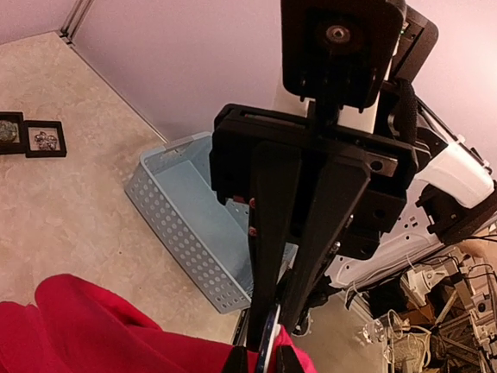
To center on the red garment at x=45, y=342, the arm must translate left.
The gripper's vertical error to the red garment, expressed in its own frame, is 14.9 centimetres down.
